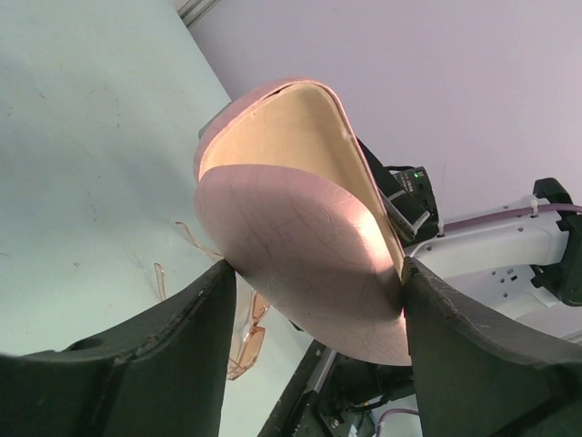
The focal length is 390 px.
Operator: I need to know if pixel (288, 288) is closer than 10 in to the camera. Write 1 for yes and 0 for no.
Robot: 1
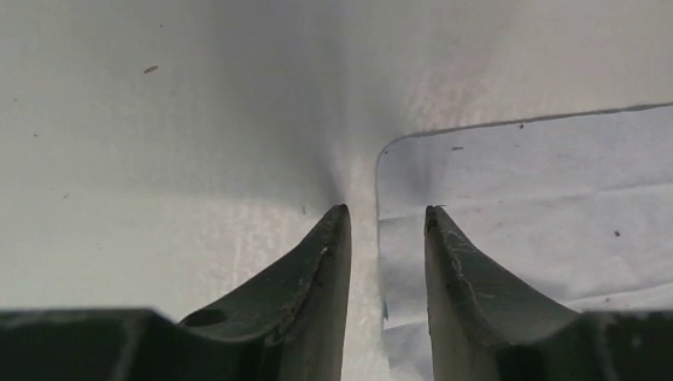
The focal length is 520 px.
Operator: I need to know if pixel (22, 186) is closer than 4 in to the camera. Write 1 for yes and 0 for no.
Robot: 0
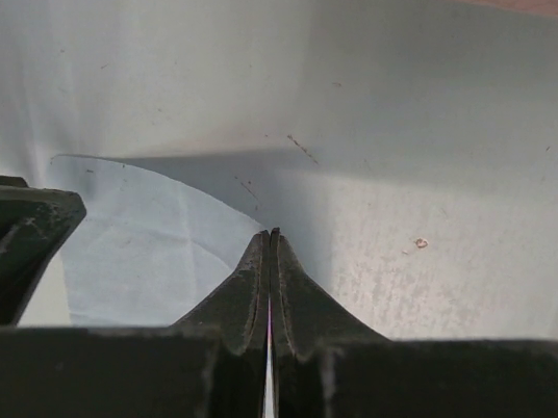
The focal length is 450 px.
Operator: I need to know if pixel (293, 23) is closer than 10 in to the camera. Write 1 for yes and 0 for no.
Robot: 1
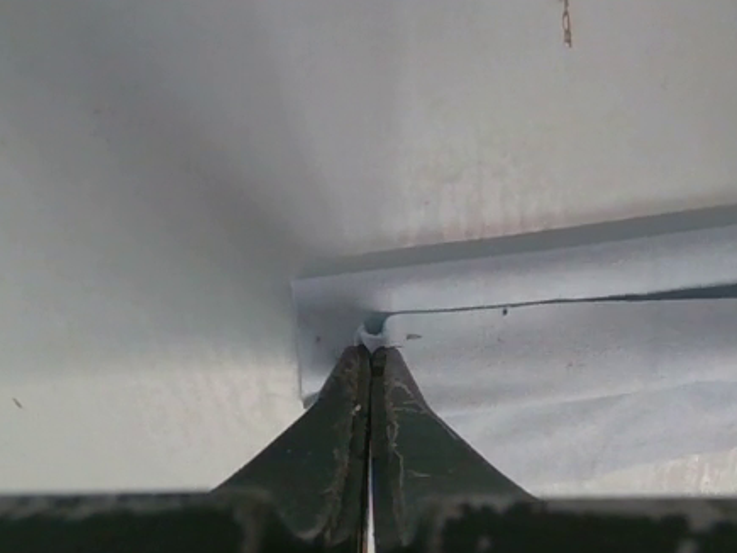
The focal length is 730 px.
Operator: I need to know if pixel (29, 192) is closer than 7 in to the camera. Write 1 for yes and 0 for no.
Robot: 1
